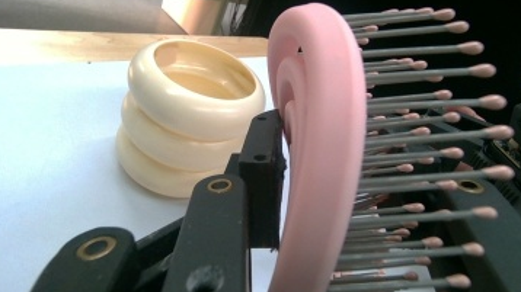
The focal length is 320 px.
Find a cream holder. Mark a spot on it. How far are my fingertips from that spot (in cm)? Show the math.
Where the fingertips would meet: pixel (320, 137), depth ~ 11.2 cm
Cream holder: pixel (195, 98), depth ~ 20.7 cm
Forward = object depth - fingertip depth = 20.7 - 11.2 = 9.5 cm
Right of the fingertips ~ -7.3 cm
Down from the fingertips ~ -2.4 cm
Straight-line distance = sqrt(forward**2 + right**2 + down**2) = sqrt(9.5**2 + (-7.3)**2 + (-2.4)**2) = 12.2 cm
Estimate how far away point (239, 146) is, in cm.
24.8
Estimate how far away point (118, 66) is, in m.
0.357
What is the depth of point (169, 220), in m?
0.243
